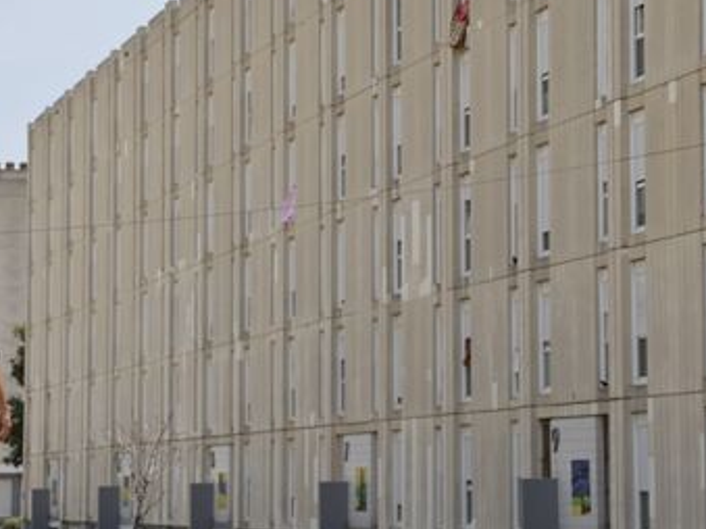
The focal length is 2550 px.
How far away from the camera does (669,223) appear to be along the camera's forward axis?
39525mm

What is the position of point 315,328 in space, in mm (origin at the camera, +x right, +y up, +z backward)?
(-867, -1470, -59090)

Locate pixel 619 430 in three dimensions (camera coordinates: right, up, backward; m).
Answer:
(4.32, -2.69, -41.36)

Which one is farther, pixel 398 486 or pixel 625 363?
pixel 398 486

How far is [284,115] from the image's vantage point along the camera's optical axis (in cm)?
6176

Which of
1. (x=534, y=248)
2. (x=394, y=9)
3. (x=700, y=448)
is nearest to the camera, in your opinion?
(x=700, y=448)

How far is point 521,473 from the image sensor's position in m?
46.0

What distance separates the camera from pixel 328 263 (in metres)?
58.2

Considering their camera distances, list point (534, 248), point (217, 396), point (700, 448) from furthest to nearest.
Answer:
point (217, 396)
point (534, 248)
point (700, 448)

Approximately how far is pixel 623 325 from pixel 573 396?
103 inches

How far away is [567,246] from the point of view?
4379 centimetres

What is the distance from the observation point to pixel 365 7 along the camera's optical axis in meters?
55.7

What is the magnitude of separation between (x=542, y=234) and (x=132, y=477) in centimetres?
2989

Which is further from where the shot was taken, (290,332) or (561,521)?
(290,332)

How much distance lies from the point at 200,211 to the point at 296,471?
11.0 meters

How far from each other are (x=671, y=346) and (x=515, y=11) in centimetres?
928

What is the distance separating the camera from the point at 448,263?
163 ft

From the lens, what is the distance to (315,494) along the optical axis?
5802 cm

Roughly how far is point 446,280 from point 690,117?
11765mm

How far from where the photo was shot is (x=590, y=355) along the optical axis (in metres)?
42.8

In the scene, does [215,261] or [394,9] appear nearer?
[394,9]

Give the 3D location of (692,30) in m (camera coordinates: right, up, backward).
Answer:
(5.17, 3.57, -38.79)

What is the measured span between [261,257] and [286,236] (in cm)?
230
